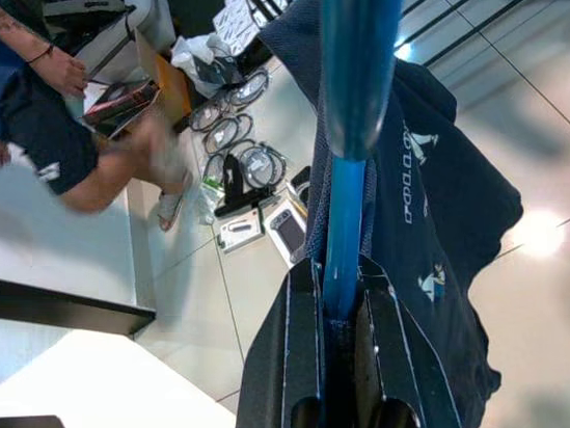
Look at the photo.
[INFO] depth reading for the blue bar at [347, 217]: 8 centimeters
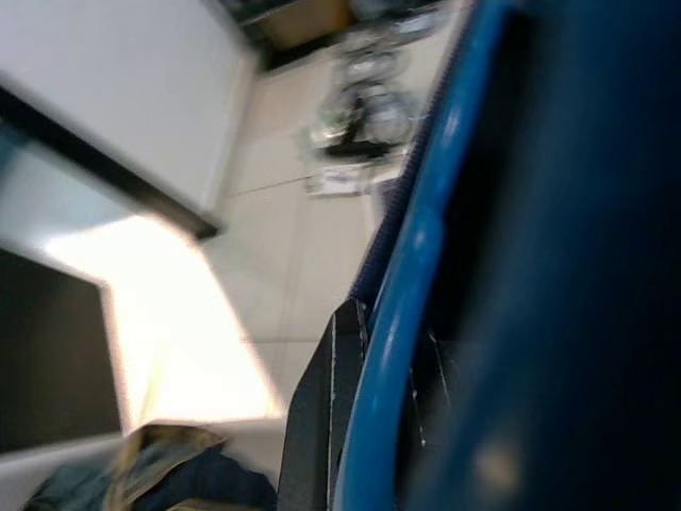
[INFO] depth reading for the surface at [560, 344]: 8 centimeters
